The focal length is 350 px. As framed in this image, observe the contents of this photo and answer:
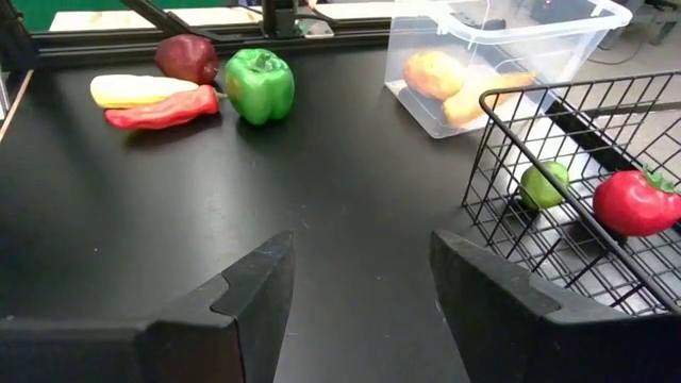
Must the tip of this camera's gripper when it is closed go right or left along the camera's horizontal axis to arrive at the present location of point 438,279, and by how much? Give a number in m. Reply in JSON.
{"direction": "right", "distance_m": 0.018}

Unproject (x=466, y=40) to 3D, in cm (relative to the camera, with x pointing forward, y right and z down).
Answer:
(34.3, 12.6, -14.7)

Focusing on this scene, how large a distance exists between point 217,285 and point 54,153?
426 millimetres

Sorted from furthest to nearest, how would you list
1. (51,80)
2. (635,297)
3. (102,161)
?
(51,80)
(102,161)
(635,297)

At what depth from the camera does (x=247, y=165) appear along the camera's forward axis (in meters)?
0.394

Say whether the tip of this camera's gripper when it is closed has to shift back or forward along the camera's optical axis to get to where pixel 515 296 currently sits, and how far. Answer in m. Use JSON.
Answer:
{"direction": "back", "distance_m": 0.043}

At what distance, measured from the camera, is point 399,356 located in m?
0.273

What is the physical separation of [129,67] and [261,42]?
195 mm

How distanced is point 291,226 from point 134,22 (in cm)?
49.7

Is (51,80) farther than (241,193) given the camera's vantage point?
Yes

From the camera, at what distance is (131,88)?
41.1 centimetres

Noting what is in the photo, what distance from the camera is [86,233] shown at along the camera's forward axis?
0.318m

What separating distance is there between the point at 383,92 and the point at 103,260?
0.403 metres

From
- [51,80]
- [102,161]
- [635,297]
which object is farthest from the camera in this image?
[51,80]

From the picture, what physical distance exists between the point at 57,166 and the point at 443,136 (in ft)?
1.446

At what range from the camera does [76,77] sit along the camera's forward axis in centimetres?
47.7

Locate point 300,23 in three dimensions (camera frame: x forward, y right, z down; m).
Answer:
(0.579, -0.064, -0.277)

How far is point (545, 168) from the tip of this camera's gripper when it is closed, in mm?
193

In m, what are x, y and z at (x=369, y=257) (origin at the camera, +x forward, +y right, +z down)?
(0.329, 0.029, 0.063)

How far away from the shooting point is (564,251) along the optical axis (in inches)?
13.93

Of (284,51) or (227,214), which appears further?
(284,51)

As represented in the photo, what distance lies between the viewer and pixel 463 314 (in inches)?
3.39

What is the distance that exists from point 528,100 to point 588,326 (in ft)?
1.619

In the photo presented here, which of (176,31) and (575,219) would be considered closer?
(575,219)

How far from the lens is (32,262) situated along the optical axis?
11.65 inches

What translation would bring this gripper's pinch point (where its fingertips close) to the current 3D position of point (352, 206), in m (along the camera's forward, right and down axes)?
(0.259, 0.004, -0.002)

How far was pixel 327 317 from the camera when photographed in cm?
28.8
